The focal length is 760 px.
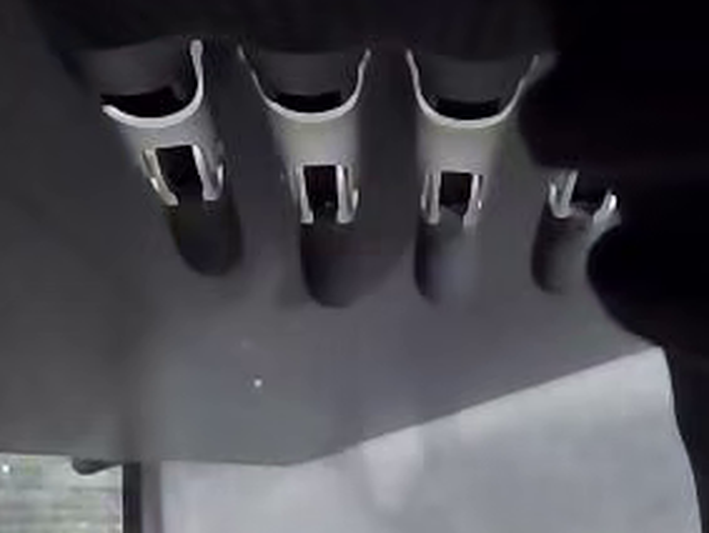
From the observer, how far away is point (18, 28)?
0.428ft

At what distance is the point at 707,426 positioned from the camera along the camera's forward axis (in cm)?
6.0

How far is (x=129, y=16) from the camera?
7.0 cm

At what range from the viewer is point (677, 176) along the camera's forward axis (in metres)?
0.052

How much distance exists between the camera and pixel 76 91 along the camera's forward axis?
0.146 m

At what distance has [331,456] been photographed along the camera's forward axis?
619mm

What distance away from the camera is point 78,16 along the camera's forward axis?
2.78 inches
